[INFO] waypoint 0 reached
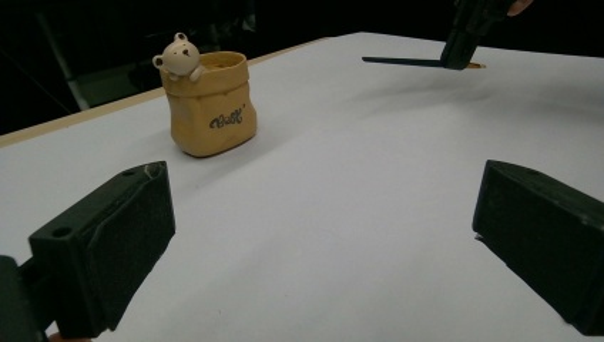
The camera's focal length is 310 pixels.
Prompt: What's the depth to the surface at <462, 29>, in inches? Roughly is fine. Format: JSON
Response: {"answer_in": 13}

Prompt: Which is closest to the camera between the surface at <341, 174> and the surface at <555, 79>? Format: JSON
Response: {"answer": "surface at <341, 174>"}

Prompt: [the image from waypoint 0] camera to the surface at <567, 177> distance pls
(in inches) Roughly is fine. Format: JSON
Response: {"answer_in": 9}

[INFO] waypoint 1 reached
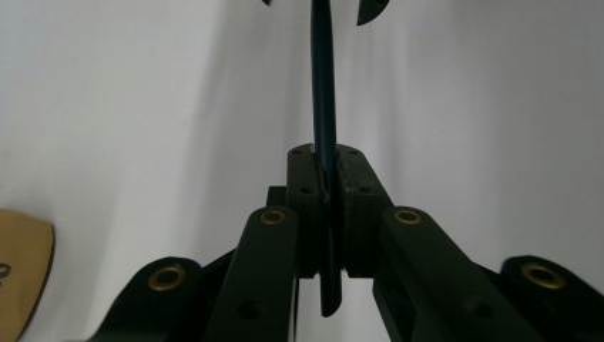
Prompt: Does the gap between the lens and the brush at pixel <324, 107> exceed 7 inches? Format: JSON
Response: {"answer": false}

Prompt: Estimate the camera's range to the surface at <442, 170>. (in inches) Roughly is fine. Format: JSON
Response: {"answer_in": 6}

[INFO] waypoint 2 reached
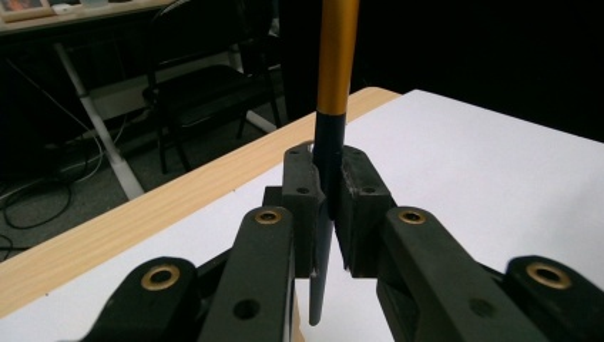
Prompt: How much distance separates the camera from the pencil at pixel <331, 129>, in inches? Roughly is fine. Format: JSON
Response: {"answer_in": 4}

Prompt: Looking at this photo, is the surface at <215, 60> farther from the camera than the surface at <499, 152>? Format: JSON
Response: {"answer": true}

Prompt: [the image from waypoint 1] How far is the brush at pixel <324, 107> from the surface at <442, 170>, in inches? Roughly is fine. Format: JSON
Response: {"answer_in": 4}

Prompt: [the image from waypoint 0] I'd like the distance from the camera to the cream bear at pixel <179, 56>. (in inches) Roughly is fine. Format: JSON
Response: {"answer_in": 9}

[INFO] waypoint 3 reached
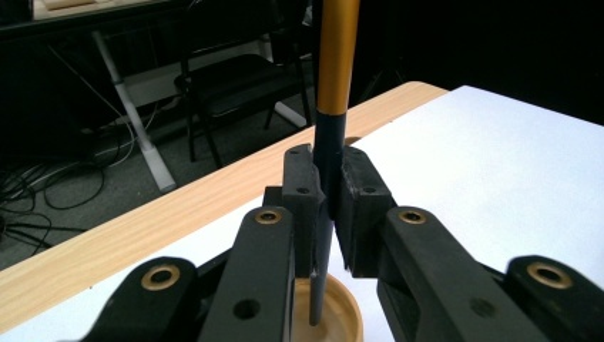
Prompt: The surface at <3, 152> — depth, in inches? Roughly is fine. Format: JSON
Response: {"answer_in": 52}

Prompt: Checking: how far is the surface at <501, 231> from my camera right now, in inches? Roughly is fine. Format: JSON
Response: {"answer_in": 11}

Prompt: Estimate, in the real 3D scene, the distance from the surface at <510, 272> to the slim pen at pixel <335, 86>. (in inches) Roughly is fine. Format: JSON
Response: {"answer_in": 2}

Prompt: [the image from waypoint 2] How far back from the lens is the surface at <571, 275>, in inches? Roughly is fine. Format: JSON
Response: {"answer_in": 2}

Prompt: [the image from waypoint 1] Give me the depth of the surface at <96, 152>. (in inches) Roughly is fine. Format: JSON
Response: {"answer_in": 7}

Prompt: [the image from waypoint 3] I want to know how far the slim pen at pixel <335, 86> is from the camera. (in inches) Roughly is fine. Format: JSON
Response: {"answer_in": 3}

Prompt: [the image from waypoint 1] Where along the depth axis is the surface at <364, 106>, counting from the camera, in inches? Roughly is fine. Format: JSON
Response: {"answer_in": 7}

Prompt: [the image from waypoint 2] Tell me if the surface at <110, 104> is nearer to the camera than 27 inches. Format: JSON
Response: {"answer": false}

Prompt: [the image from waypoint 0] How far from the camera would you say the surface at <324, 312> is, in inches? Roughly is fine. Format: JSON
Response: {"answer_in": 6}

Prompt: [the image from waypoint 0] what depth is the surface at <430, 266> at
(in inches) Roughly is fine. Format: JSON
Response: {"answer_in": 7}

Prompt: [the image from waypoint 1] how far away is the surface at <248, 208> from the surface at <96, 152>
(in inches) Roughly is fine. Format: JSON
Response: {"answer_in": 4}

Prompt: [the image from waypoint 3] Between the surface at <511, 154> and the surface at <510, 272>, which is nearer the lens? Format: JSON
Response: {"answer": "surface at <510, 272>"}

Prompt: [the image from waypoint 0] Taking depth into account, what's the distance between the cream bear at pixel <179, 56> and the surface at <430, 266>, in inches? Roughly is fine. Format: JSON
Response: {"answer_in": 9}

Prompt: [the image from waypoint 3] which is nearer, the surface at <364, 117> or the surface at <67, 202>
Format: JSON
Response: {"answer": "surface at <364, 117>"}

